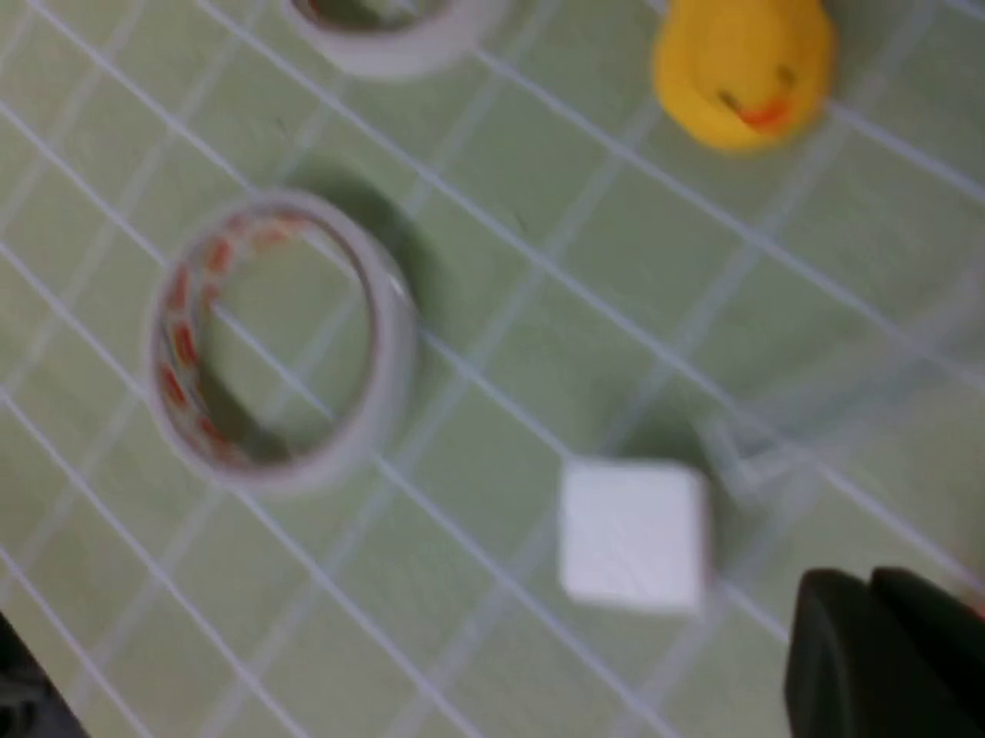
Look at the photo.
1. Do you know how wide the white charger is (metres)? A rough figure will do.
0.04
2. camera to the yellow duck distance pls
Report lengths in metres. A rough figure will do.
0.26
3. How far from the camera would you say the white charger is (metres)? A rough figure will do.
0.25
